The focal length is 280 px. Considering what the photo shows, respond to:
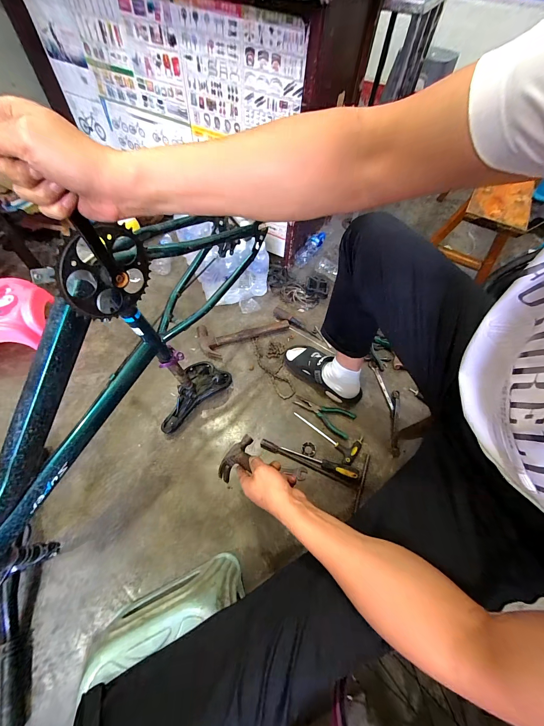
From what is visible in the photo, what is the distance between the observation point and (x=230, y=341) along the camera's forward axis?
0.954 metres

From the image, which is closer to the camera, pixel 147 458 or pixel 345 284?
pixel 345 284

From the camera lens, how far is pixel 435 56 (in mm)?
1375

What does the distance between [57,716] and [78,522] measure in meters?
0.316

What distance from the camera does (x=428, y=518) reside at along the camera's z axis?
40.7cm

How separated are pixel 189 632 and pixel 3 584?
1.530 ft

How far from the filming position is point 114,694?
1.178 ft

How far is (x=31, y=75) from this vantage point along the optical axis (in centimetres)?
104.0

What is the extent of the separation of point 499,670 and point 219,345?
857mm

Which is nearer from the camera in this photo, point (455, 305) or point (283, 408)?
point (455, 305)

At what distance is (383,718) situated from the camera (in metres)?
0.519

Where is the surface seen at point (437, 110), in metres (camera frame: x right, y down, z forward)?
(0.132, -0.202, 0.223)

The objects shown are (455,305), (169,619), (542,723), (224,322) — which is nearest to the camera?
(542,723)

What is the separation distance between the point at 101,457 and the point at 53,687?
0.426m

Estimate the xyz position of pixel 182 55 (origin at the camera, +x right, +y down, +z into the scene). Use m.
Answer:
(-0.258, -0.885, 0.805)

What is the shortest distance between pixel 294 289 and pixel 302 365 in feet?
1.247

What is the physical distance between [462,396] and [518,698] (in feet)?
0.898

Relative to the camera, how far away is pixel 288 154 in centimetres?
26.2

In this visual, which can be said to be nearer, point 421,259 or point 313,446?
point 421,259

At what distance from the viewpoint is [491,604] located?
356mm

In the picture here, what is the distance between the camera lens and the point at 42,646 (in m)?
0.559

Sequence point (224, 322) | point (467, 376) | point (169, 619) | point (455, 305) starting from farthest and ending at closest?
point (224, 322), point (455, 305), point (169, 619), point (467, 376)

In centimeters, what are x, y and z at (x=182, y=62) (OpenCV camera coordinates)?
(-26.1, -87.9, 81.7)
